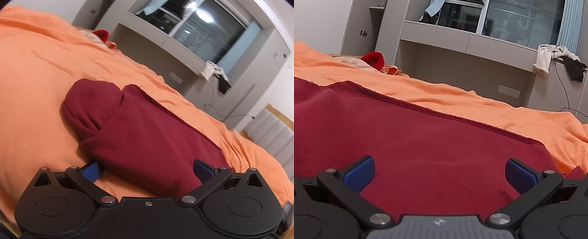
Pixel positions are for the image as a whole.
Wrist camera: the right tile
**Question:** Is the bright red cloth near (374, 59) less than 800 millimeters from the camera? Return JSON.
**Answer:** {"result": false}

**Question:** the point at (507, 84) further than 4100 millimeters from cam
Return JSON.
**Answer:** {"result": false}

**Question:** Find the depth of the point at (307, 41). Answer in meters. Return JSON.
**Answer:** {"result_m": 1.492}

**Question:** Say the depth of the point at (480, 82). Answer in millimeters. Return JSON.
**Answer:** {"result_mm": 2323}

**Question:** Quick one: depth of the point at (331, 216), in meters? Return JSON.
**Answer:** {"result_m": 0.056}

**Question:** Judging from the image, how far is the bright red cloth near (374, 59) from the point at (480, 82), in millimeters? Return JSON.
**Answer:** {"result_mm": 1339}

